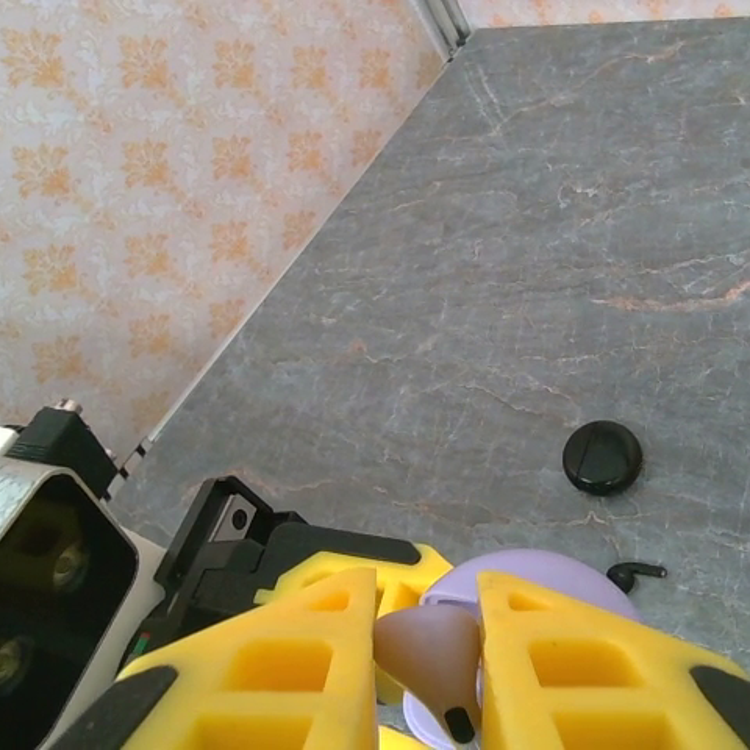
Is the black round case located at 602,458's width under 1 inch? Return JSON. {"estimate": false}
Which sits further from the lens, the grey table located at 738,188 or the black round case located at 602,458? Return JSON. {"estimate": "grey table"}
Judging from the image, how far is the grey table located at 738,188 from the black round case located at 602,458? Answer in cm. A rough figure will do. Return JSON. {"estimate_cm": 24}
